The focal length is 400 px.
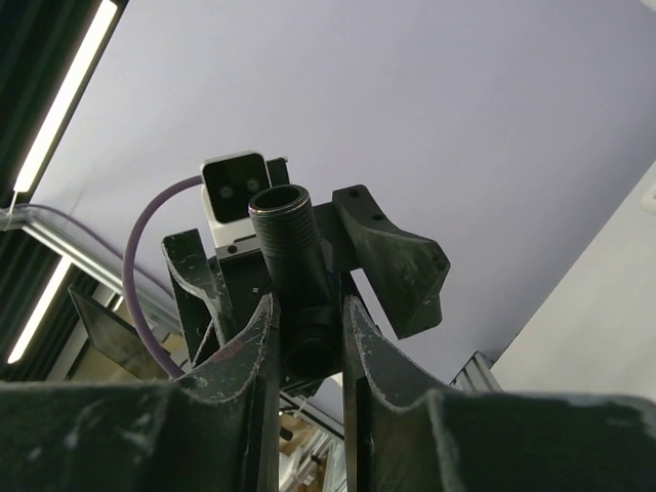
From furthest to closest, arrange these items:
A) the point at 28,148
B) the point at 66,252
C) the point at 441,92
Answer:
the point at 28,148 → the point at 66,252 → the point at 441,92

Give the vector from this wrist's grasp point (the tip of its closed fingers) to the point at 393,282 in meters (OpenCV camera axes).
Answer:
(0.036, -0.004, 0.049)

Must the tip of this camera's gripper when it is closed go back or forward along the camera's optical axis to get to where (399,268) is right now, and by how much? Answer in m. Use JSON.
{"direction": "forward", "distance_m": 0.038}

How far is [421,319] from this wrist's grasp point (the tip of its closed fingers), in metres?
0.064

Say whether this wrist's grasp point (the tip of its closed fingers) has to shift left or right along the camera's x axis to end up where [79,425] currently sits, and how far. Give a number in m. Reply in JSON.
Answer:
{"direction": "left", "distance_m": 0.016}

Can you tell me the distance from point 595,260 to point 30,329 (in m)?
3.420

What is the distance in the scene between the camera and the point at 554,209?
0.719m

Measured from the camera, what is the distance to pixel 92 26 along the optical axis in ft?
6.268

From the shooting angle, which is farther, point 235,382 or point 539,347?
point 539,347

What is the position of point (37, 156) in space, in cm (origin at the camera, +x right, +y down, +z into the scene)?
(-154.5, -49.5, 211.2)

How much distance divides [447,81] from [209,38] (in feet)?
1.437

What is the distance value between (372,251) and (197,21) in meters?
0.714

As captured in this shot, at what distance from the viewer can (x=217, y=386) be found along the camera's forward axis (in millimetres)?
70

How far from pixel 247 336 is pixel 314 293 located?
3.9 centimetres

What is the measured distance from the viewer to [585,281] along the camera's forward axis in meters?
0.601

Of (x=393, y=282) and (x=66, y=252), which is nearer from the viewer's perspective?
(x=393, y=282)

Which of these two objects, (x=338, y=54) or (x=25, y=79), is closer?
(x=338, y=54)

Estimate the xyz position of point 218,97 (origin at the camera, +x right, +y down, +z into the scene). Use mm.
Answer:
(-204, -283, 748)

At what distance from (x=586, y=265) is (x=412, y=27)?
49.1 cm

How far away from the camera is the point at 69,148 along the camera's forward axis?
798mm

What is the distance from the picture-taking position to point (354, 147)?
2.422ft

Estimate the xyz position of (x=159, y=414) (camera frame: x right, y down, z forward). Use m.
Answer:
(-0.014, 0.013, 0.033)

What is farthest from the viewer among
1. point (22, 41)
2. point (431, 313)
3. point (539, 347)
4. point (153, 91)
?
point (22, 41)

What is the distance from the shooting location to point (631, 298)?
497 millimetres

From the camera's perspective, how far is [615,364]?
46.0 cm

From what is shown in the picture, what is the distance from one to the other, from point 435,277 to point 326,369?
58mm

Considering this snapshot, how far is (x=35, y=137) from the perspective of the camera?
6.892 ft
